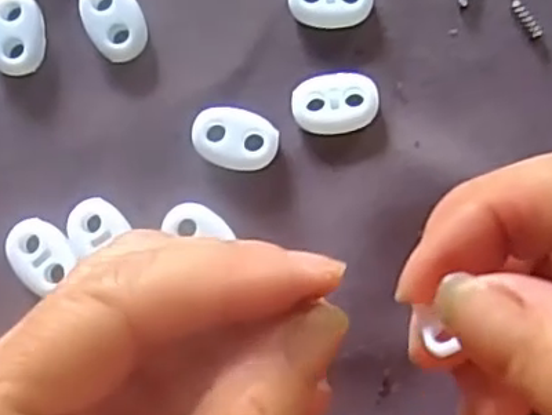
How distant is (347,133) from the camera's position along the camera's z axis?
210 mm

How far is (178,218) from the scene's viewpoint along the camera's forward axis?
21.1 centimetres

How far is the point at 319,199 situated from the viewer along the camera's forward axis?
8.28 inches

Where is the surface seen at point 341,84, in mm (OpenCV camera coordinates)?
(17, -32, 208)

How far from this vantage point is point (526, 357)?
0.139 meters

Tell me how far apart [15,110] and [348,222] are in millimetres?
96

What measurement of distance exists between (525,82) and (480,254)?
7.8cm

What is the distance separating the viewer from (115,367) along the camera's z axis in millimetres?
153

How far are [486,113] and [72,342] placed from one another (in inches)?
4.85

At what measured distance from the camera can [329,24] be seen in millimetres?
213

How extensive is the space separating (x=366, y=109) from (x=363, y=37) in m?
0.022

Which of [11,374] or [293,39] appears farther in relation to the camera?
[293,39]

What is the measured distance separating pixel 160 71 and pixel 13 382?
9.9cm

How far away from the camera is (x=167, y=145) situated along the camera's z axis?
216mm

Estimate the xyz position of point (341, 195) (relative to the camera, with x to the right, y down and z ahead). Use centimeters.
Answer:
(1.7, -0.3, 21.0)

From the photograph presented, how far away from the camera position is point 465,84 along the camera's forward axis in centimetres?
21.3

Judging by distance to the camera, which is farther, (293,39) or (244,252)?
(293,39)

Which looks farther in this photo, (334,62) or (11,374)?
(334,62)

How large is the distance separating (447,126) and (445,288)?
7.5 centimetres

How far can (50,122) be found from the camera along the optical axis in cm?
22.0

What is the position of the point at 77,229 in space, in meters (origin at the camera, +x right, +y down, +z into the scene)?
(-0.052, 0.006, 0.211)
